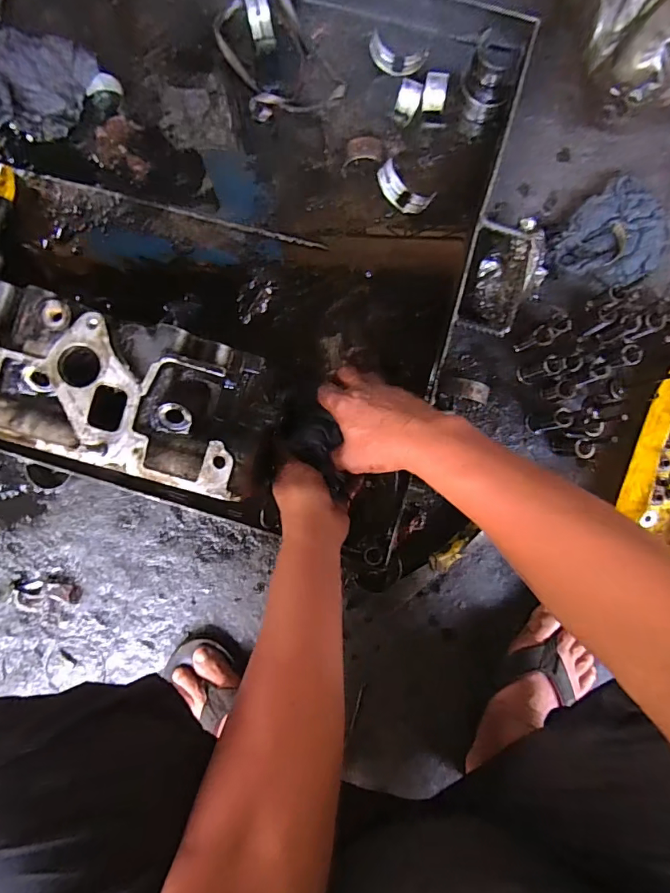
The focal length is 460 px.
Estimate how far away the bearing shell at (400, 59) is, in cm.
58.3
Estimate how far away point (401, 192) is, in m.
0.56
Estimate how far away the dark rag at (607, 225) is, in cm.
57.5
